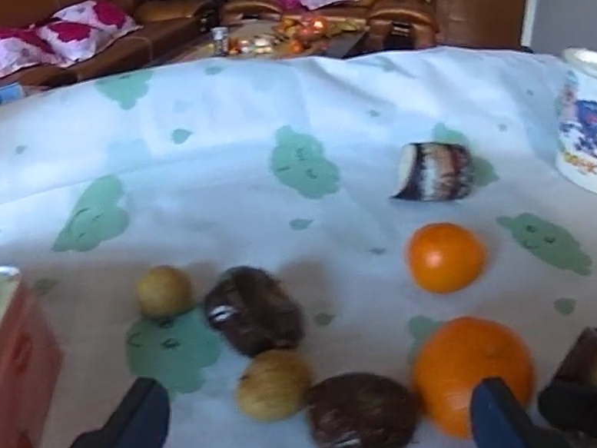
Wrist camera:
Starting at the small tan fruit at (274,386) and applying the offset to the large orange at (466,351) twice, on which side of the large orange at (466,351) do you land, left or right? right
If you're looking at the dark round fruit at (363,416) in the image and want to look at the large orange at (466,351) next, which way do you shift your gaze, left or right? right
